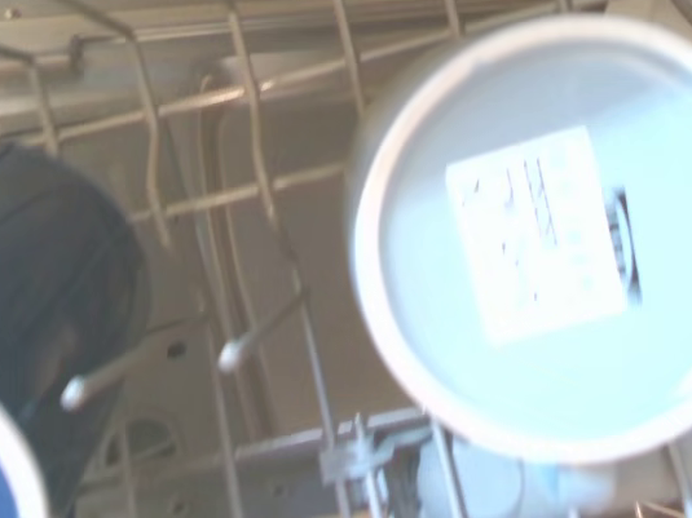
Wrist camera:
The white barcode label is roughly 1.0 in across.
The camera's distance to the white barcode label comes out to 5.7 in.
